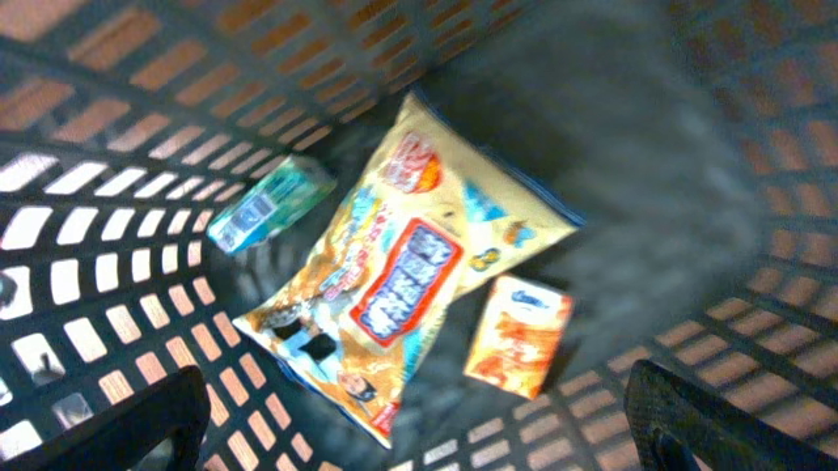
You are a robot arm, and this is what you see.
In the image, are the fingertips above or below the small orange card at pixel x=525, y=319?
Below.
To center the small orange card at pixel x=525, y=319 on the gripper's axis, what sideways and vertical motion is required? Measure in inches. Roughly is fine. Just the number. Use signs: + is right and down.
[3, 4]
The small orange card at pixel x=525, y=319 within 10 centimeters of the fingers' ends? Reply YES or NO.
NO.
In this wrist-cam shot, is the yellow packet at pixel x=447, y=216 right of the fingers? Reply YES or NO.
YES.
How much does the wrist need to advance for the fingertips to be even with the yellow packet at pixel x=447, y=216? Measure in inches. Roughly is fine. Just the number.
6
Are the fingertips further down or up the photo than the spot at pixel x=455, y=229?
Down.
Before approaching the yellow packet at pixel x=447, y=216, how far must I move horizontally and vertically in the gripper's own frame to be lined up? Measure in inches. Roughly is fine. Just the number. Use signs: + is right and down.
[1, 1]
